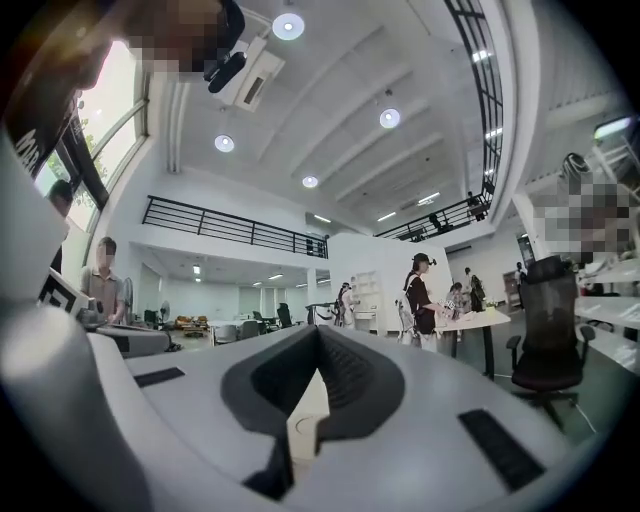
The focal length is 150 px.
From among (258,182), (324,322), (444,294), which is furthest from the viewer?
(258,182)

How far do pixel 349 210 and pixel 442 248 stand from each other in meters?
5.39

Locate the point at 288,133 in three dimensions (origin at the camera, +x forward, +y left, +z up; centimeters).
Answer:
(392.7, 100.8, 368.9)

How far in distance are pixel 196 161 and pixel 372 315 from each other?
718.8 cm

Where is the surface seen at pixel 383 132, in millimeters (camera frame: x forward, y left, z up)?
(3843, -1986, 3799)

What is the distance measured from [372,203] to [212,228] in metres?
6.93

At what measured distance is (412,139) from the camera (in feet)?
12.89

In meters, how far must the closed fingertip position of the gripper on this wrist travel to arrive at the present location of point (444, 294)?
4.13

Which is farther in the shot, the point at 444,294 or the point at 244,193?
the point at 244,193

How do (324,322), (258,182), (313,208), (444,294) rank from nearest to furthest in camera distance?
(444,294)
(324,322)
(258,182)
(313,208)

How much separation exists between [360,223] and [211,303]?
29.927 feet

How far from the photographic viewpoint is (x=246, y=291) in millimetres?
7553

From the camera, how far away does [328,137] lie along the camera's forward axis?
13.708 feet

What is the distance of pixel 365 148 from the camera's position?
14.778ft

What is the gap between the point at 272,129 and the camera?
3.63 m

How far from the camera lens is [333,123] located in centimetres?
367.0

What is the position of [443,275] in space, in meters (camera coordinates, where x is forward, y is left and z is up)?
(2.979, -2.907, -0.559)

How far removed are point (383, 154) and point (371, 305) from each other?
5199 millimetres

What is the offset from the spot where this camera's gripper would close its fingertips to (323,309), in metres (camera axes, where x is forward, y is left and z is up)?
(4.167, -0.083, -1.644)

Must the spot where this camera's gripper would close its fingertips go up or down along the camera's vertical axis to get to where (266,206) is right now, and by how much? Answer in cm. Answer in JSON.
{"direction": "up", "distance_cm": 168.1}

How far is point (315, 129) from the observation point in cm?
389.1

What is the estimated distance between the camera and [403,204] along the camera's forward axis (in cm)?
721.6

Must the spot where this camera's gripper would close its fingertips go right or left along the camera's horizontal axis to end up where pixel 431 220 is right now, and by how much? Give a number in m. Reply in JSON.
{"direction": "right", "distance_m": 4.016}

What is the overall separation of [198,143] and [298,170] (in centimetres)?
370.6

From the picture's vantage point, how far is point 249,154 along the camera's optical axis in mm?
4324

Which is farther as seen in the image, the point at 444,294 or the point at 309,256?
the point at 309,256

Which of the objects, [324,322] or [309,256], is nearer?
[324,322]
